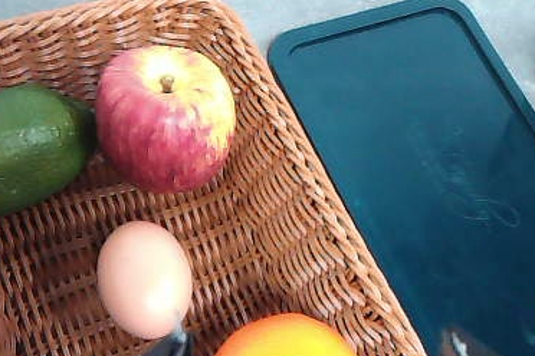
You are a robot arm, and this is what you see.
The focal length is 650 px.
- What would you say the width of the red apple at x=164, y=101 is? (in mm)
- 67 millimetres, roughly.
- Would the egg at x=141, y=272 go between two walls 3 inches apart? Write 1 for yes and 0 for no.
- 1
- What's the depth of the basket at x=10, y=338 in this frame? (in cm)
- Roughly 32 centimetres from the viewpoint.
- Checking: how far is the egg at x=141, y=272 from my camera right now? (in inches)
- I'd say 12 inches.
